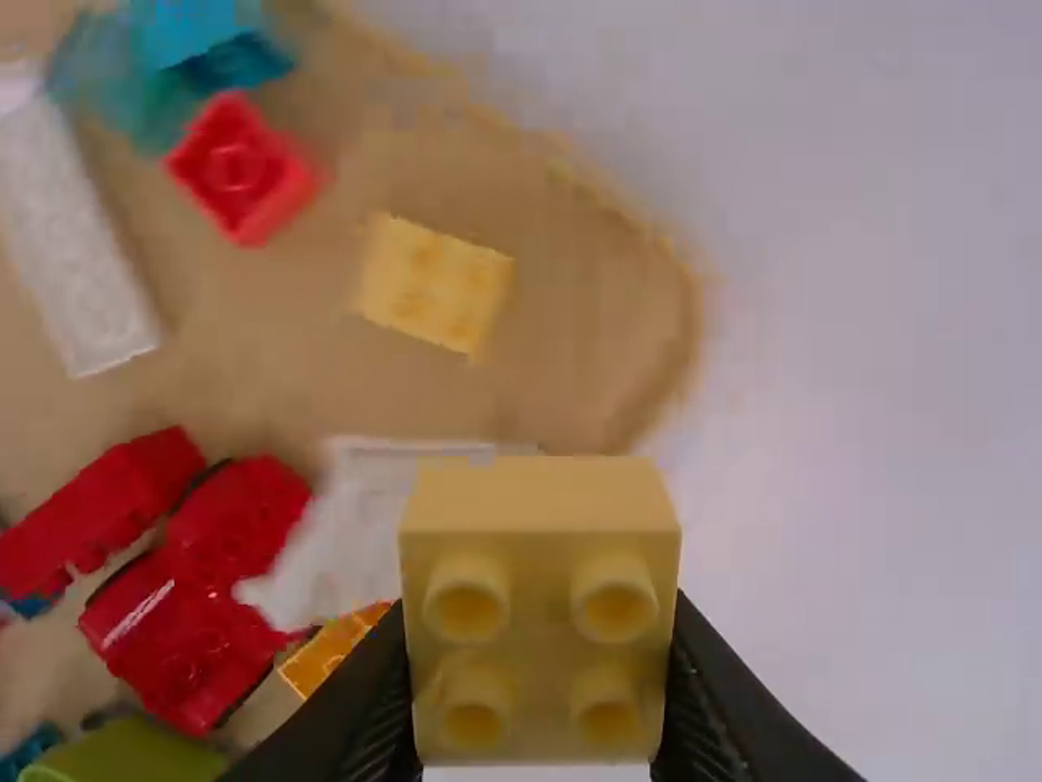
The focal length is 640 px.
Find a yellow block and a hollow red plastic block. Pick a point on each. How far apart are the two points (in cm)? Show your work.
Yellow block: pixel (432, 285), depth: about 19.2 cm
Hollow red plastic block: pixel (245, 171), depth: about 19.1 cm
Gap across the image: about 6.6 cm
Depth gap = 19.2 - 19.1 = 0.1 cm
Distance = sqrt(gap across the image^2 + depth gap^2) = sqrt(6.6^2 + 0.1^2) = 6.6 cm
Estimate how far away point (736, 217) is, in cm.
19.9
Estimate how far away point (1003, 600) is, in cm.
20.9
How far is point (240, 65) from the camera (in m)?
0.197
